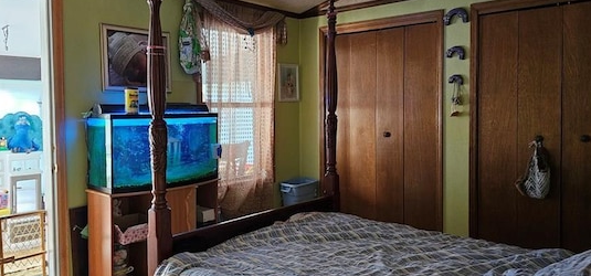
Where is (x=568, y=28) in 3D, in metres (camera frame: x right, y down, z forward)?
(1.84, -0.74, 3.36)

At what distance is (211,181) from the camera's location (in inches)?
138

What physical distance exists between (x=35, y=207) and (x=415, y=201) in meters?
3.30

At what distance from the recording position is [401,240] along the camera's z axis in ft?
7.81

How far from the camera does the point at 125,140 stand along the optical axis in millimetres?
2968

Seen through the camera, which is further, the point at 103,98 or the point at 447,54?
the point at 447,54

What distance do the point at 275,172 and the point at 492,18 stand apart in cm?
224

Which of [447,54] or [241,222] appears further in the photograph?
[447,54]

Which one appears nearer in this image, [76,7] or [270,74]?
[76,7]

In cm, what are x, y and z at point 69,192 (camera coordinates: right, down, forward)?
(-146, 35, 312)

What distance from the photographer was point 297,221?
8.55 ft

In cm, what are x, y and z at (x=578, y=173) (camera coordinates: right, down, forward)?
(191, 24, 339)

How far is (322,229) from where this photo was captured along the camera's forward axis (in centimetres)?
248

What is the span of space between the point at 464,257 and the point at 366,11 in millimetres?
2749

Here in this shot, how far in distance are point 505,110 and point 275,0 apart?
206 cm

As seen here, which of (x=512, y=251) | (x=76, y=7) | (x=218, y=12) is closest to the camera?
(x=512, y=251)

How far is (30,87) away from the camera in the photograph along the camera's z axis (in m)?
4.63

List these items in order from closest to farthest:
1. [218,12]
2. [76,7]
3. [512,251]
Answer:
[512,251] → [76,7] → [218,12]

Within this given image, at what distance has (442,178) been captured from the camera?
3967 millimetres

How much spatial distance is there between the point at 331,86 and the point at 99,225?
1683 millimetres

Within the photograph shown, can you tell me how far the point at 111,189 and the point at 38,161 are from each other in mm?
1964

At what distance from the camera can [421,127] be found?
13.3 ft

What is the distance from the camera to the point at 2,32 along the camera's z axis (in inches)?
174
